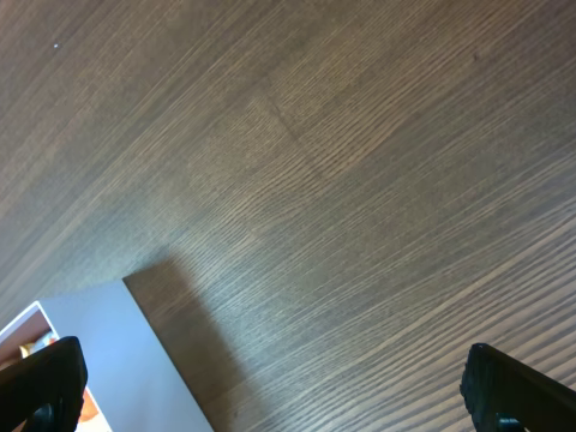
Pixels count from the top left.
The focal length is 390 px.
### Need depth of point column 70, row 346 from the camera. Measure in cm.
approx. 8.7 centimetres

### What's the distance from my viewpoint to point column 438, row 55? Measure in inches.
approx. 11.1 inches

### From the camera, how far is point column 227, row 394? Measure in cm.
approx. 33.9 centimetres

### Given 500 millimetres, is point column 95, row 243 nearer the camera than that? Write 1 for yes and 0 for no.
1

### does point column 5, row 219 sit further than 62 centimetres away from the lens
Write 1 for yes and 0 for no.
0

